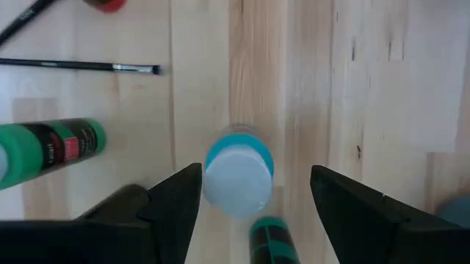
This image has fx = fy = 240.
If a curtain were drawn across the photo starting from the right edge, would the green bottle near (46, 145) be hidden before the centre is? no
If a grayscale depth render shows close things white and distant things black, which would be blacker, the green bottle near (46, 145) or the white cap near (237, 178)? the green bottle
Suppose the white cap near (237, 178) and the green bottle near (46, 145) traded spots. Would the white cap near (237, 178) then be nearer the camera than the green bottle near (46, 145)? no
